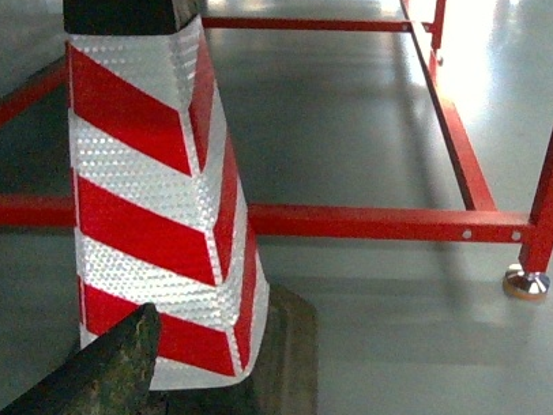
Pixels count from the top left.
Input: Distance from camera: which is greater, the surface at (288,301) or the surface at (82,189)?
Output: the surface at (288,301)
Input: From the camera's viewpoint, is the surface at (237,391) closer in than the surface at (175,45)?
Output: nope
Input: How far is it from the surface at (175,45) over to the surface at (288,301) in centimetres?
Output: around 50.9 centimetres
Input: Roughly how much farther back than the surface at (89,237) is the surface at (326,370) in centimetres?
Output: around 23.8 centimetres
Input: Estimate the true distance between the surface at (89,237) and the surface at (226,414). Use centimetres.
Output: around 29.0 centimetres
